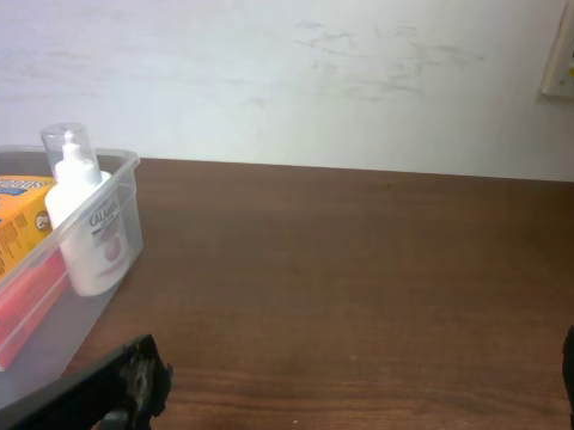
**Tell me the sideways offset of the yellow cough-syrup box at (7,219) relative to the end effector. No need to be exact.**
25 centimetres left

**How far to the left or right of where the gripper is pointing is the container at (47,317)? No need to be exact.**
20 centimetres left

**How far is the yellow cough-syrup box at (7,219) in front of your fingers, counting only the direction they point? No need to be exact.**
18 centimetres

**Determine the axial distance between the fingertips and the container at (47,317). No need to be exact.**
13 centimetres

